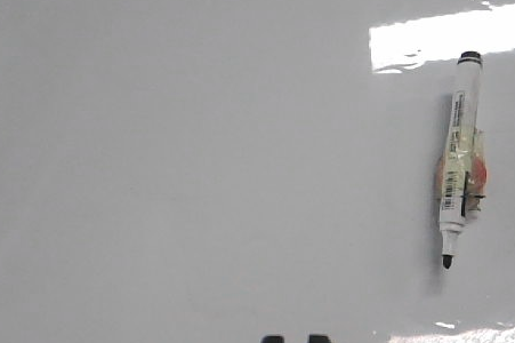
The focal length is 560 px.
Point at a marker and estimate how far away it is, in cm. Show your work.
Location: (460, 135)
Edge pixels: (447, 268), (468, 52)
Size in the image = sqrt((468 - 447)**2 + (268 - 52)**2) = 217 px
Actual size ~ 13.5 cm
Distance = focal length * actual size / size in the image = 560 * 13.5 / 217 = 34.8 cm
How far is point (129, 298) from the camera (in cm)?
35.2
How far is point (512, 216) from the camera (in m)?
0.347
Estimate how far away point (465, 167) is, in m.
0.334
